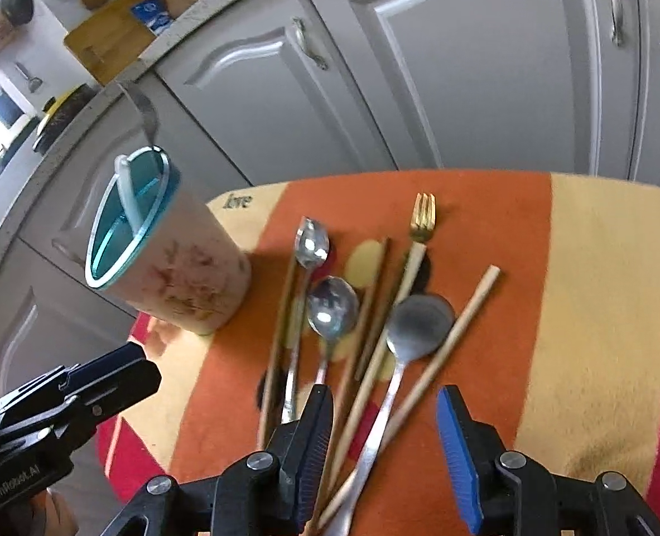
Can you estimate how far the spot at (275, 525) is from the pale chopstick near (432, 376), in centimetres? Roughly 14.2 cm.
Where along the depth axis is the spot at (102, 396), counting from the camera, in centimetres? The depth is 12.6 cm.
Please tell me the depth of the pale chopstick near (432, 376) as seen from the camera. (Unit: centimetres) It's roughly 18.1 cm from the lens.
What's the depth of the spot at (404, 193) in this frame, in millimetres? Somewhere near 280 mm.
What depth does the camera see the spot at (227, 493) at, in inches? 2.5 in or so.
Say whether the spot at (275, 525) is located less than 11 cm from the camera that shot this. yes
